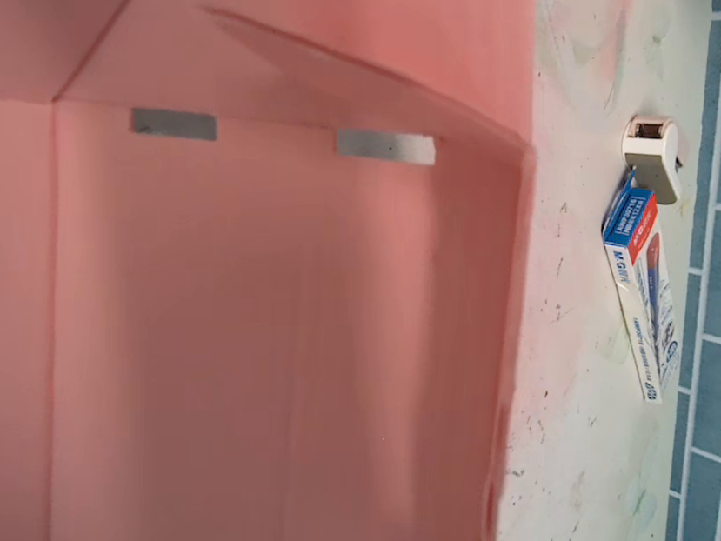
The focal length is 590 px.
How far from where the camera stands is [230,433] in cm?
13.2

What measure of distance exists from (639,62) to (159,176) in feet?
1.06

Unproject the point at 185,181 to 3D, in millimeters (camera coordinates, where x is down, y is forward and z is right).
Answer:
(-17, 130, -34)

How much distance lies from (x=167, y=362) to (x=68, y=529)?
0.04 meters

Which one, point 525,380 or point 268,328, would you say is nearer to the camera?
point 268,328

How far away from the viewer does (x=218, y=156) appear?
12.6 centimetres

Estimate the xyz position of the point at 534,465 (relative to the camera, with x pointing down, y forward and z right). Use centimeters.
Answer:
(10.8, 33.5, 10.4)

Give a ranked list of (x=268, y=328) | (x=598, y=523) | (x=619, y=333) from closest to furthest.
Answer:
(x=268, y=328) < (x=619, y=333) < (x=598, y=523)

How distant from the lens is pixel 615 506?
0.46 metres

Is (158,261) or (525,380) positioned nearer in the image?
(158,261)

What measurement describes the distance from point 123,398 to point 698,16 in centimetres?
46.2

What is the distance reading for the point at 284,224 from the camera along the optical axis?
12.2 centimetres

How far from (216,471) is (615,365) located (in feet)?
1.13

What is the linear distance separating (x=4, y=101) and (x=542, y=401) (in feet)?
0.93

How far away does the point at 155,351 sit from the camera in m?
0.14

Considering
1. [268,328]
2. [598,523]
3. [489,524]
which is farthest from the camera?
[598,523]

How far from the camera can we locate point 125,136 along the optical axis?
0.440ft

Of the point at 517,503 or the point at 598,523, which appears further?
the point at 598,523

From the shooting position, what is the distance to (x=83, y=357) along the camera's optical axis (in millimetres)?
144

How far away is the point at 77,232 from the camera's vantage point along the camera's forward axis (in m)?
0.14

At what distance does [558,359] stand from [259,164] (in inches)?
10.36

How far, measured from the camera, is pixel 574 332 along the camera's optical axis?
0.34 m

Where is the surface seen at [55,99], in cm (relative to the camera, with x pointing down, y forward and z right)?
(-3.4, 13.8, -6.2)
